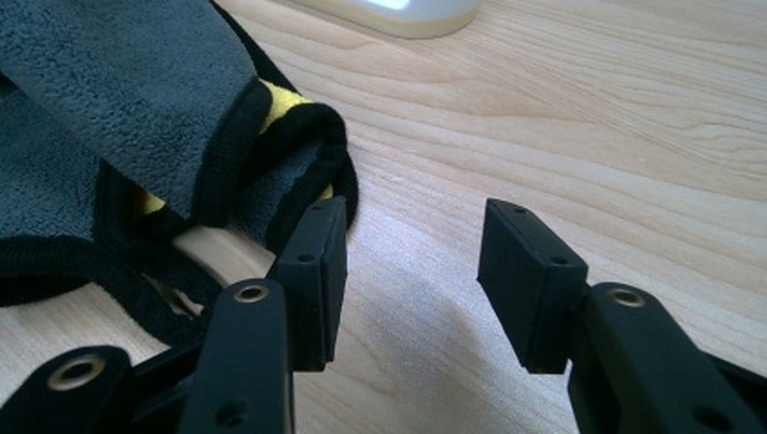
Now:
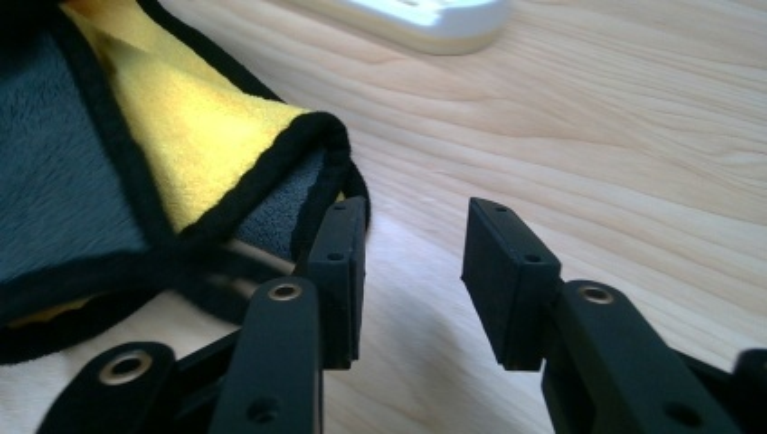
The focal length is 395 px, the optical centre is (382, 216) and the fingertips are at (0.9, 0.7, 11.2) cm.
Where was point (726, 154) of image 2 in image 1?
[694, 128]
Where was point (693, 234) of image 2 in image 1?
[660, 205]
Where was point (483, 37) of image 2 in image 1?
[457, 19]
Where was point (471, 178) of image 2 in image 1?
[441, 157]
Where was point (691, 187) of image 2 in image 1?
[659, 160]
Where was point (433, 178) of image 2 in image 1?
[403, 158]
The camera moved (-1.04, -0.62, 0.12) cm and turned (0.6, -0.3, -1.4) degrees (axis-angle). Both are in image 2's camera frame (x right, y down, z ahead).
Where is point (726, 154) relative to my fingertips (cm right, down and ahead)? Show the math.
Match in image 1: (694, 128)
Lens distortion: small
With the camera's turn undone = (694, 128) rotated by (-0.6, 0.3, 1.4) degrees = (699, 140)
Parallax in x = 699 − 726 = -27 px
Pixels from centre = 699 − 382 = 317 px
Depth = (focal length × move right − pixels from centre × move ahead) ÷ parallax = (395 × (-1.04) − 317 × 0.12) ÷ (-27) = (-410.8 − 38.04) ÷ (-27) = -448.84 ÷ (-27) = 16.6 cm
Right of the camera = (x − centre x) × depth ÷ focal length = (726 − 382) × 16.6 ÷ 395 = 14.5 cm
Down from the camera = (y − centre y) × depth ÷ focal length = (154 − 216) × 16.6 ÷ 395 = -2.6 cm
Offset = (right, down, depth) − fingertips = (14.5, -2.6, 16.6) − (0.9, 0.7, 11.2) = (13.6, -3.3, 5.4) cm
Would closing now pinch that exact spot? no
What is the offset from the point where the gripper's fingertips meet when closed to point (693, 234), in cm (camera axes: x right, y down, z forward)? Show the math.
Match in image 1: (660, 205)
Lens distortion: small
With the camera's turn undone = (660, 205) rotated by (-0.6, 0.3, 1.4) degrees = (663, 216)
Parallax in x = 663 − 693 = -30 px
Pixels from centre = 663 − 382 = 281 px
Depth = (focal length × move right − pixels from centre × move ahead) ÷ parallax = (395 × (-1.04) − 281 × 0.12) ÷ (-30) = (-410.8 − 33.72) ÷ (-30) = -444.52 ÷ (-30) = 14.8 cm
Right of the camera = (x − centre x) × depth ÷ focal length = (693 − 382) × 14.8 ÷ 395 = 11.7 cm
Down from the camera = (y − centre y) × depth ÷ focal length = (234 − 216) × 14.8 ÷ 395 = 0.7 cm
Offset = (right, down, depth) − fingertips = (11.7, 0.7, 14.8) − (0.9, 0.7, 11.2) = (10.8, 0.0, 3.6) cm
Would closing now pinch that exact spot? no
